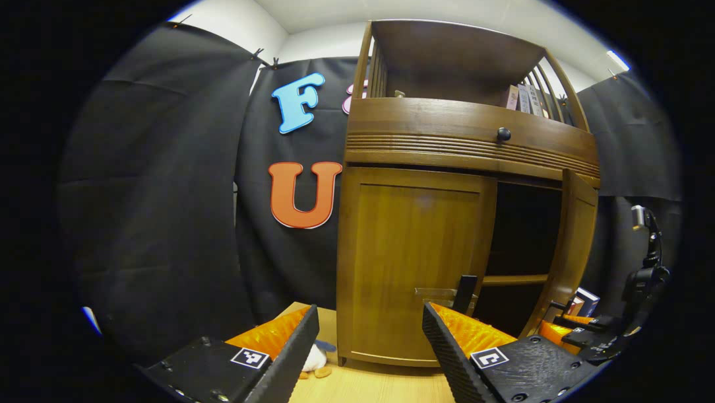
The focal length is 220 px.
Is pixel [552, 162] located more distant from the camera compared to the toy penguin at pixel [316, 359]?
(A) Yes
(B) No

B

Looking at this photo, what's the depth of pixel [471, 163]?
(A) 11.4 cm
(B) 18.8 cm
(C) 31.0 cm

C

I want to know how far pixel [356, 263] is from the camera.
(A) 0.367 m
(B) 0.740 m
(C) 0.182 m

A

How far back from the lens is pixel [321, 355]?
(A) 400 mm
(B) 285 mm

A

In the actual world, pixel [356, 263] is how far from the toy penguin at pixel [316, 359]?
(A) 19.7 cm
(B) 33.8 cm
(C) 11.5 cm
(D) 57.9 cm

B

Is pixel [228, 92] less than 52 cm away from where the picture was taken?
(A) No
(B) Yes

A

